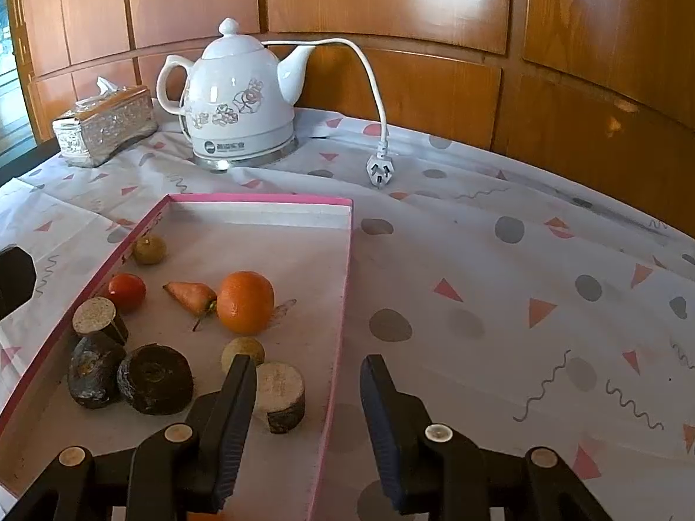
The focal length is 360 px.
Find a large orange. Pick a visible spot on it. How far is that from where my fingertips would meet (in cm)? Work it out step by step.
Where the fingertips would meet: pixel (310, 365), depth ~ 12.9 cm
Large orange: pixel (246, 301), depth ~ 21.6 cm
Forward = object depth - fingertip depth = 21.6 - 12.9 = 8.7 cm
Right of the fingertips ~ -3.8 cm
Down from the fingertips ~ -1.5 cm
Straight-line distance = sqrt(forward**2 + right**2 + down**2) = sqrt(8.7**2 + (-3.8)**2 + (-1.5)**2) = 9.6 cm
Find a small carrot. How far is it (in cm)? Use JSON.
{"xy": [192, 295], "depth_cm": 23.8}
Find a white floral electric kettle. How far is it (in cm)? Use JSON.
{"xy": [240, 104], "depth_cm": 39.8}
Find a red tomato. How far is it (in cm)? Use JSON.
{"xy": [126, 291], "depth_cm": 24.1}
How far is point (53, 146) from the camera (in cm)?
66.2
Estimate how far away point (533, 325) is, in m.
0.236
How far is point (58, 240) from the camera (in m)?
0.342
